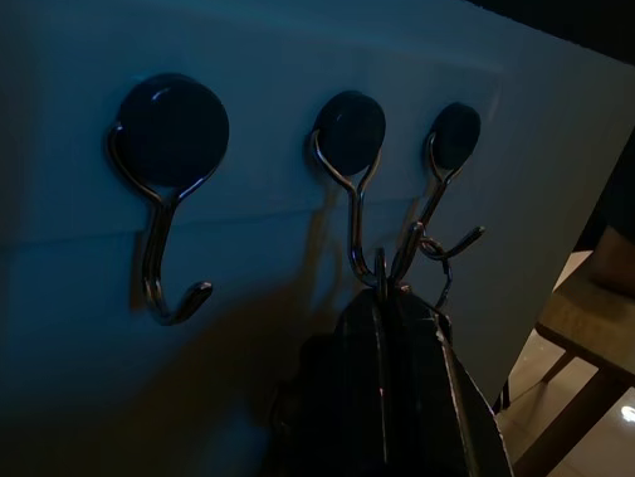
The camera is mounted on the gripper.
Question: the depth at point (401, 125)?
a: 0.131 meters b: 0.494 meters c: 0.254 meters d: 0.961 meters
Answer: a

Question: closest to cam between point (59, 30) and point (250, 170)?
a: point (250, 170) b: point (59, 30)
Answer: b

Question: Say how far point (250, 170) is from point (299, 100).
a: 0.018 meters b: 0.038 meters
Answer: a

